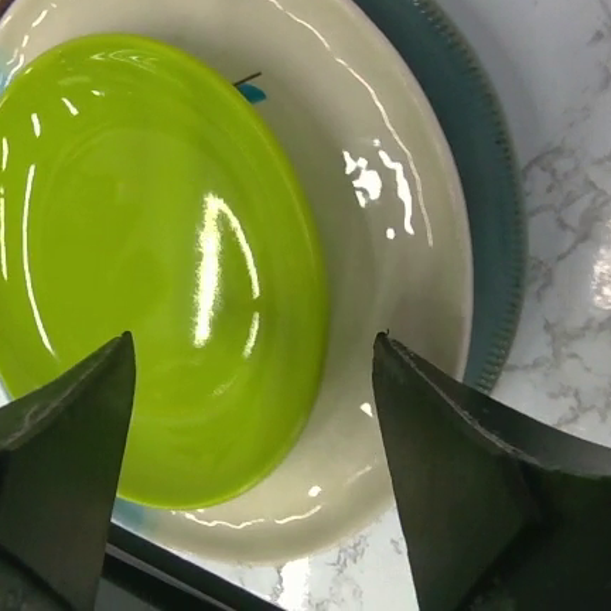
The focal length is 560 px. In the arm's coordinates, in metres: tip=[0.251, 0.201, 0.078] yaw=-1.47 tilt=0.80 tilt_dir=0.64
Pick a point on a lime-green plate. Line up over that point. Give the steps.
Lime-green plate: pixel (139, 207)
Where the gripper would land: (273, 337)
Gap right in the image ≈ -0.051 m
Gap up in the image ≈ 0.035 m
Image right, in the arm's axes = (cos(yaw), sin(yaw)) = (cos(-1.47), sin(-1.47)) = (0.101, -0.995)
Image up, in the arm's axes = (-sin(yaw), cos(yaw)) = (0.995, 0.101)
Move = gap right × image right + gap up × image up = -0.051 × (0.101, -0.995) + 0.035 × (0.995, 0.101) = (0.030, 0.054) m
Goal = tip + move = (0.251, 0.201) + (0.030, 0.054) = (0.281, 0.255) m
Length of the move = √(0.030² + 0.054²) = 0.062 m
Lined up before the move (within 0.02 m)? 0.062 ≥ 0.02, so no
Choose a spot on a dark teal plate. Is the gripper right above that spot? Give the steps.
Dark teal plate: pixel (437, 53)
Where the gripper would land: (273, 337)
Gap right in the image ≈ 0.036 m
Gap up in the image ≈ 0.080 m
Image right, in the arm's axes = (cos(yaw), sin(yaw)) = (cos(-1.47), sin(-1.47)) = (0.101, -0.995)
Image up, in the arm's axes = (-sin(yaw), cos(yaw)) = (0.995, 0.101)
Move = gap right × image right + gap up × image up = 0.036 × (0.101, -0.995) + 0.080 × (0.995, 0.101) = (0.083, -0.028) m
Goal = tip + move = (0.251, 0.201) + (0.083, -0.028) = (0.334, 0.173) m
Length of the move = √(0.083² + (-0.028)²) = 0.088 m
Lined up (within 0.02 m)? 0.088 ≥ 0.02, so no
